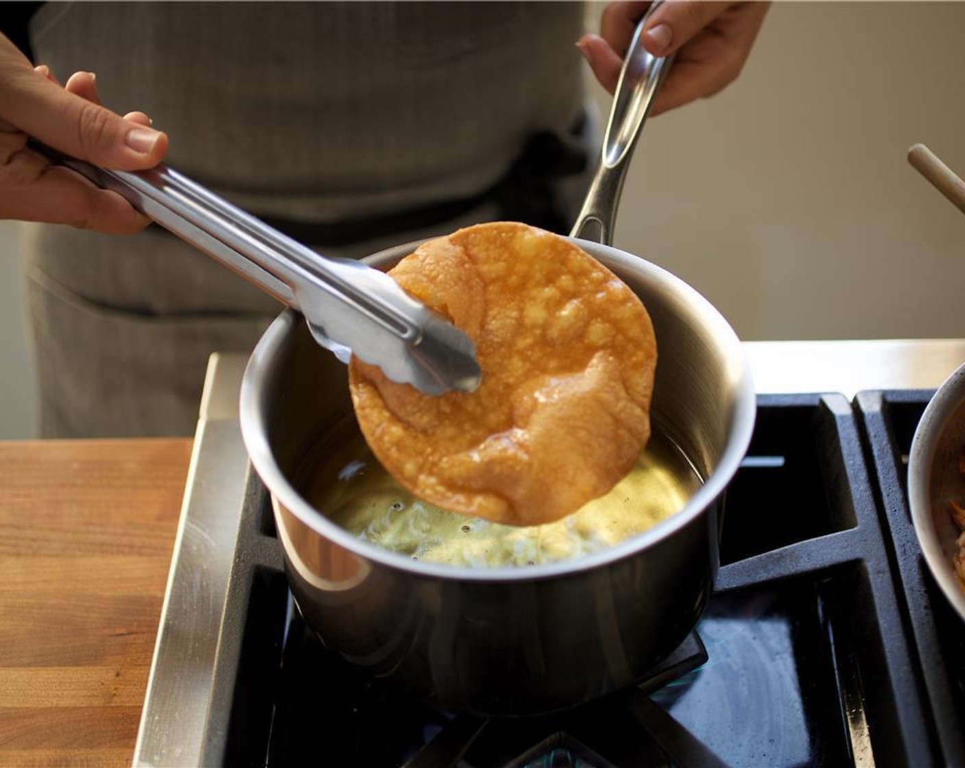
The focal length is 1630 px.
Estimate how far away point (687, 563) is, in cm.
60.1
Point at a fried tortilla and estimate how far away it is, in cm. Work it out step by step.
Pixel: (526, 385)
Edges: (474, 515), (563, 240)
Apparent size = √((563 − 474)² + (515 − 240)²) = 289 px
Physical size ≈ 11.2 cm
Depth = focal length × physical size ÷ apparent size = 1630 × 11.2 ÷ 289 = 63.2 cm
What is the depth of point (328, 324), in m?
0.631
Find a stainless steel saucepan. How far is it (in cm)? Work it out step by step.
Pixel: (515, 605)
Edges: (351, 663), (713, 310)
Apparent size = √((713 − 351)² + (663 − 310)²) = 506 px
Physical size ≈ 18.9 cm
Depth = focal length × physical size ÷ apparent size = 1630 × 18.9 ÷ 506 = 60.9 cm
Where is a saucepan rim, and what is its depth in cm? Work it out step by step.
Pixel: (541, 570)
Edges: (259, 474), (752, 420)
Apparent size = √((752 − 259)² + (474 − 420)²) = 496 px
Physical size ≈ 18.2 cm
Depth = focal length × physical size ÷ apparent size = 1630 × 18.2 ÷ 496 = 59.8 cm
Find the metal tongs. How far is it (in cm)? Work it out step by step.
Pixel: (305, 281)
Edges: (31, 142), (479, 382)
Apparent size = √((479 − 31)² + (382 − 142)²) = 508 px
Physical size ≈ 19.5 cm
Depth = focal length × physical size ÷ apparent size = 1630 × 19.5 ÷ 508 = 62.6 cm
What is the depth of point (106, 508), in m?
0.794
